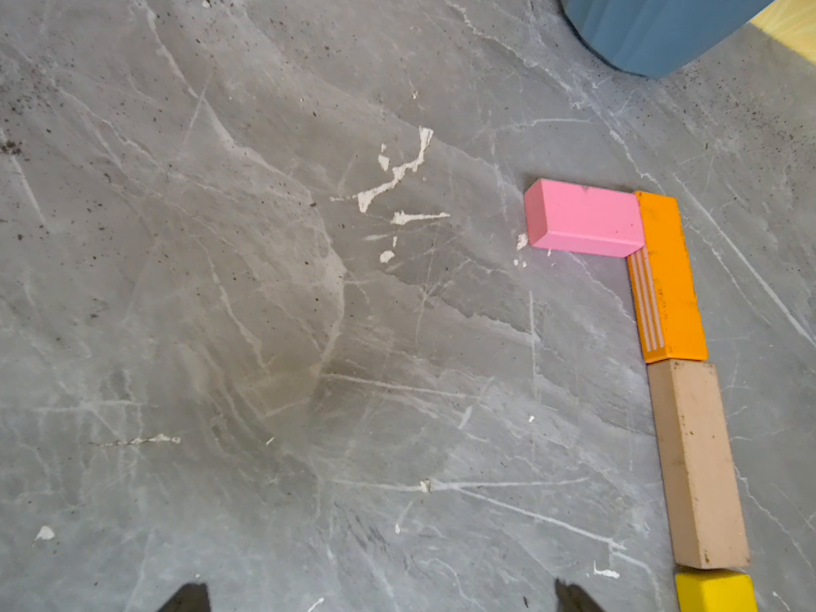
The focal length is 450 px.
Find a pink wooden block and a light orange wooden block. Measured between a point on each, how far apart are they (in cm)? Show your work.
Pink wooden block: at (577, 219), depth ≈ 22.2 cm
Light orange wooden block: at (702, 497), depth ≈ 20.5 cm
Difference across the image ≈ 13.3 cm
Depth difference = 22.2 - 20.5 = 1.7 cm
Distance = sqrt(difference across the image^2 + depth difference^2) = sqrt(13.3^2 + 1.7^2) = 13.4 cm
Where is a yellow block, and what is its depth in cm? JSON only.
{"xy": [715, 595], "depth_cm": 19.5}
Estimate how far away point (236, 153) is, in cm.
19.4
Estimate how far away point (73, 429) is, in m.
0.153
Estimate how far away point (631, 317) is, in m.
0.237
